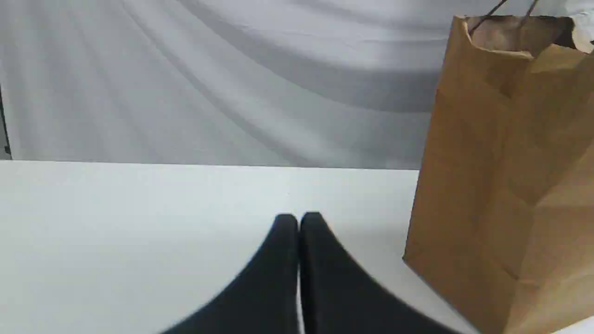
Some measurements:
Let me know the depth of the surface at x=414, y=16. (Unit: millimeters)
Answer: 1164 mm.
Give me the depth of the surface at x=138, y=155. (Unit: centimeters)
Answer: Maybe 121.4 cm.
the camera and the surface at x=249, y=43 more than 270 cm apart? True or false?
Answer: False.
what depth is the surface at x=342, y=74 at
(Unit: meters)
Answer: About 1.220 m from the camera.
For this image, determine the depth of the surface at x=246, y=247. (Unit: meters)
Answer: Depth: 0.470 m.
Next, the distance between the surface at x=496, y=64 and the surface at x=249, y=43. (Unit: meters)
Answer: Estimated: 0.913 m.
